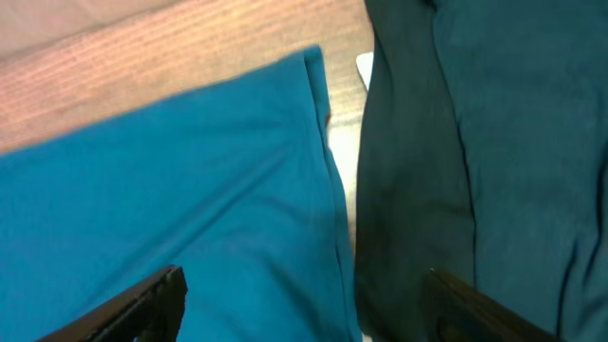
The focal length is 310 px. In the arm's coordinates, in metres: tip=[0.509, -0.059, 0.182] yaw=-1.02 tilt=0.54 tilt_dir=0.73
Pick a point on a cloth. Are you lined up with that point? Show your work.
Cloth: pixel (414, 214)
Going straight down, the gripper lands at: (323, 230)
Offset right in the image ≈ 0.077 m
Offset up in the image ≈ 0.016 m
Image right, in the arm's axes = (cos(yaw), sin(yaw)) = (cos(-1.02), sin(-1.02)) = (0.523, -0.852)
Image up, in the arm's axes = (-sin(yaw), cos(yaw)) = (0.852, 0.523)
Move = offset right × image right + offset up × image up = 0.077 × (0.523, -0.852) + 0.016 × (0.852, 0.523) = (0.054, -0.057) m
Target = tip + move = (0.509, -0.059) + (0.054, -0.057) = (0.563, -0.116) m
Length of the move = √(0.054² + (-0.057)²) = 0.079 m
Lined up (within 0.02 m)? 0.079 ≥ 0.02, so no
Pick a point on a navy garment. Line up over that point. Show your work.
Navy garment: pixel (522, 47)
Going straight down, the gripper lands at: (323, 230)
Offset right in the image ≈ 0.164 m
Offset up in the image ≈ 0.153 m
Image right, in the arm's axes = (cos(yaw), sin(yaw)) = (cos(-1.02), sin(-1.02)) = (0.523, -0.852)
Image up, in the arm's axes = (-sin(yaw), cos(yaw)) = (0.852, 0.523)
Move = offset right × image right + offset up × image up = 0.164 × (0.523, -0.852) + 0.153 × (0.852, 0.523) = (0.216, -0.060) m
Target = tip + move = (0.509, -0.059) + (0.216, -0.060) = (0.725, -0.119) m
Length of the move = √(0.216² + (-0.060)²) = 0.224 m
Lined up before moving (within 0.02 m)? 0.224 ≥ 0.02, so no
